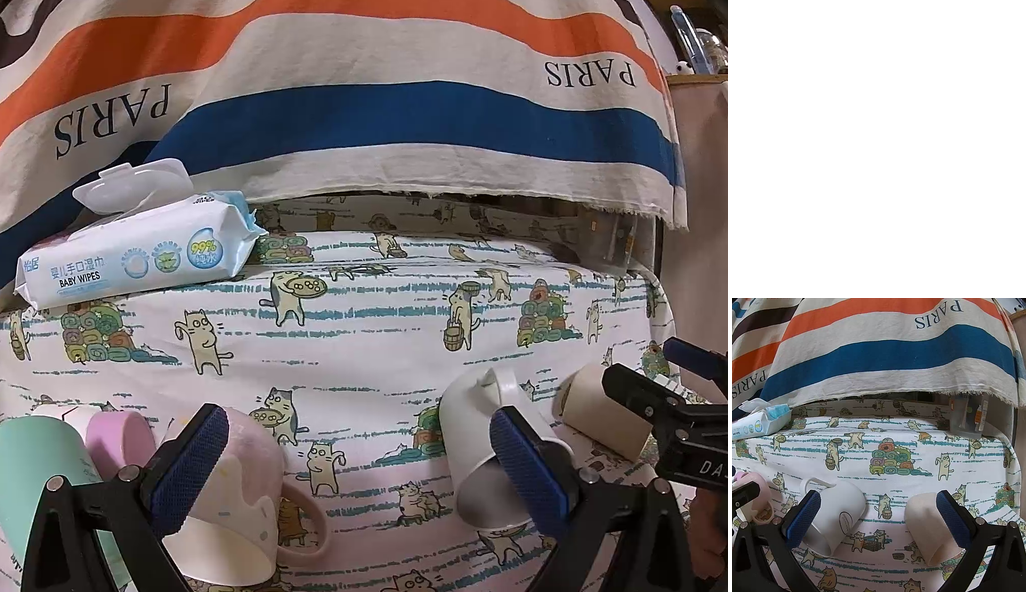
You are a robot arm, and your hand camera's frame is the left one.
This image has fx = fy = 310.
(1) From this vantage point, how far off is pixel (531, 451)?
Solution: I'd estimate 73 mm.
(2) Say the depth of the white mug at pixel (480, 434).
Solution: It's roughly 168 mm from the lens.
(3) Distance from camera to the small pink cup at pixel (115, 439) minus distance to the pink-and-cream mug at pixel (237, 506): what is it?
Solution: Close to 40 mm.
